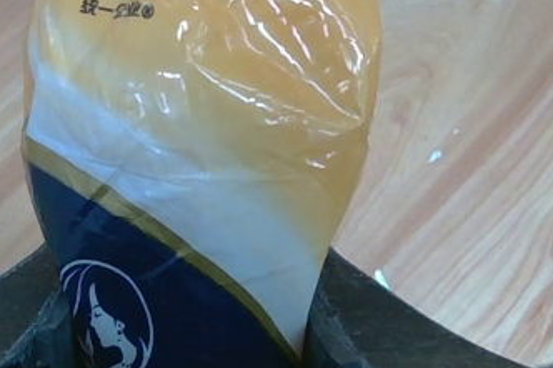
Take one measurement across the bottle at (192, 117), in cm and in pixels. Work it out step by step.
Real size ≈ 4.3 cm
Edges: (24, 112), (371, 123)
Size in the image = √((371 - 24)² + (123 - 112)²) = 347 px
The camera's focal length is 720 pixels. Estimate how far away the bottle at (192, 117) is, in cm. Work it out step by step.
Distance = focal length · real size / size in the image = 720 · 4.3 / 347 = 8.9 cm
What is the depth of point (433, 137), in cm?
31.7
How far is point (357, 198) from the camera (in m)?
0.31
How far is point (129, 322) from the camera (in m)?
0.09
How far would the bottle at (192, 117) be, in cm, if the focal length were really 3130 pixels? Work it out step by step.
Distance = focal length · real size / size in the image = 3130 · 4.3 / 347 = 38.8 cm
